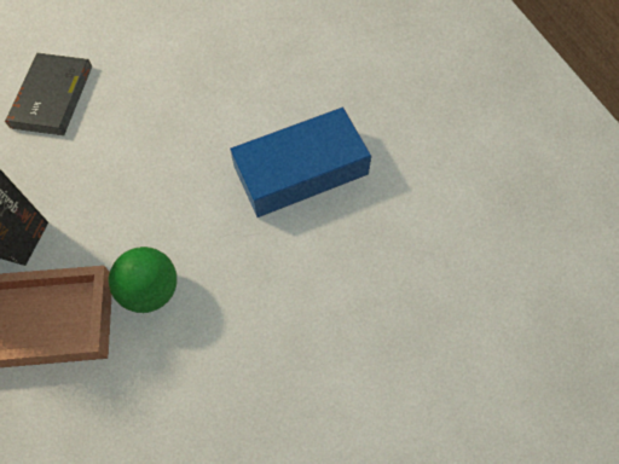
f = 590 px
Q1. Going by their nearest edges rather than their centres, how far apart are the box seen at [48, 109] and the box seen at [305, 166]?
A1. 125mm

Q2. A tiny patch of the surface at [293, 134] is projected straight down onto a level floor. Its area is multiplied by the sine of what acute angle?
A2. 90 degrees

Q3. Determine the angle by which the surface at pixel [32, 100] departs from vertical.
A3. 90 degrees

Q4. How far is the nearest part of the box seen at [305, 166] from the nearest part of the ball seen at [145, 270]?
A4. 62mm

